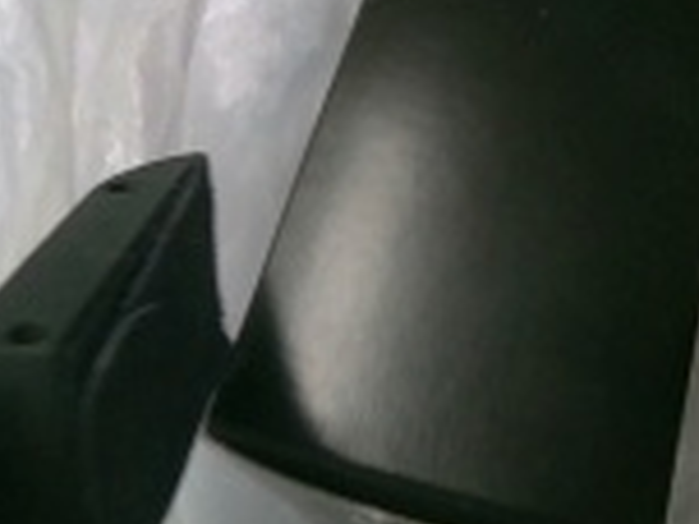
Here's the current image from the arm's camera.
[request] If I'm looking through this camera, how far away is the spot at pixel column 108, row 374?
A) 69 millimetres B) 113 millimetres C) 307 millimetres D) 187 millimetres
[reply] A) 69 millimetres
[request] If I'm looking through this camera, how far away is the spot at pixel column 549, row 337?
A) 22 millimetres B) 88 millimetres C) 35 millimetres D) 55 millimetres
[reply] B) 88 millimetres
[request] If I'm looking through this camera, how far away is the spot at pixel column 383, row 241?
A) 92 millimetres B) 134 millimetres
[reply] A) 92 millimetres
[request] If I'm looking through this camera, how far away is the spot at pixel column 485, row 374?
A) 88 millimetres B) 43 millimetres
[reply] A) 88 millimetres
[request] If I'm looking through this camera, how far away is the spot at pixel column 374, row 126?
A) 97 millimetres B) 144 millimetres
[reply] A) 97 millimetres
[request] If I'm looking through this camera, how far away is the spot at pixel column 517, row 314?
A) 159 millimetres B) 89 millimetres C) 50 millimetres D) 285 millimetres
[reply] B) 89 millimetres
